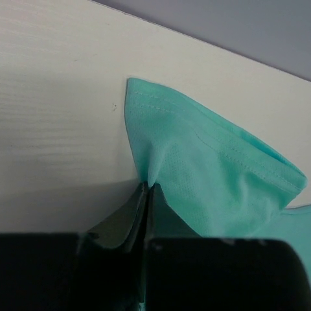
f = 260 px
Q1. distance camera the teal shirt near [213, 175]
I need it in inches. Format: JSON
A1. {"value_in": 7.1}

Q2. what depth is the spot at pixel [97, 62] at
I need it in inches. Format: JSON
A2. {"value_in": 5.4}

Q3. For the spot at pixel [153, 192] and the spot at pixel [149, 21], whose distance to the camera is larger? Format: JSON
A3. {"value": "spot at pixel [149, 21]"}

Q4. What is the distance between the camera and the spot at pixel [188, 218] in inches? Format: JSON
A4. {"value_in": 6.7}

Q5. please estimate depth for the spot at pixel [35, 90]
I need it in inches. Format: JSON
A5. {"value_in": 4.8}

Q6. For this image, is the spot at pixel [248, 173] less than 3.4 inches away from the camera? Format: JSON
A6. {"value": false}

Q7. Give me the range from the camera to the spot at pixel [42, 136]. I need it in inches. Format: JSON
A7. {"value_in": 4.8}

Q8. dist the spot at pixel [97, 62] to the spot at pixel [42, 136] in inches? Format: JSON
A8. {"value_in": 1.9}

